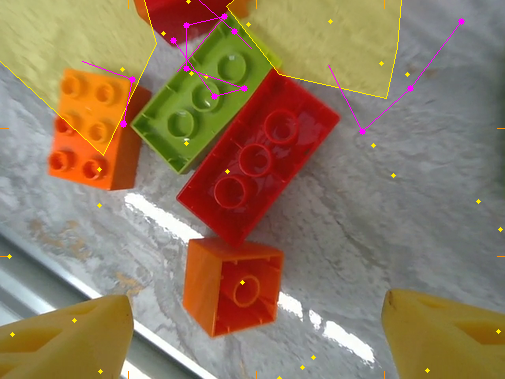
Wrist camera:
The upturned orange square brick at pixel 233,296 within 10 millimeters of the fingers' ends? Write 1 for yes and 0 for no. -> 0
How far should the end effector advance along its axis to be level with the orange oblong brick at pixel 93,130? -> 59 millimeters
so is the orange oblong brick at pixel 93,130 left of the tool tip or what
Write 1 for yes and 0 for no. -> 1
